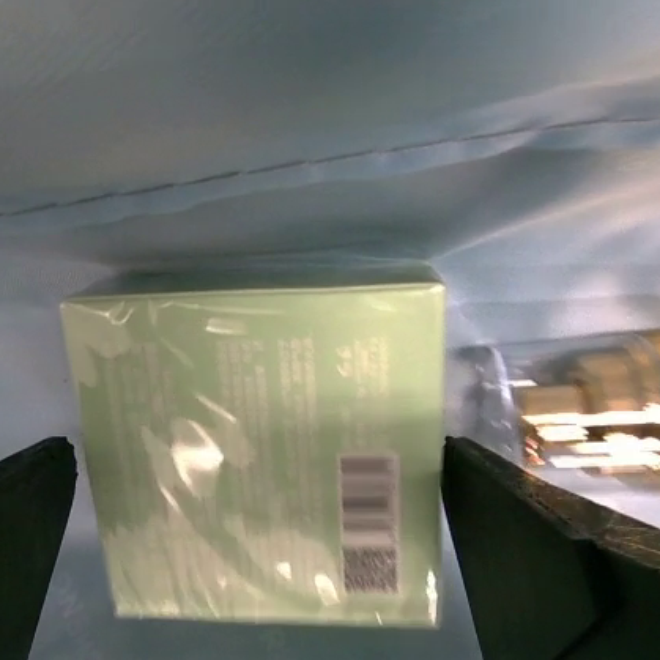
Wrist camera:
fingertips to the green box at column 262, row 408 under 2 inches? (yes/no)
Yes
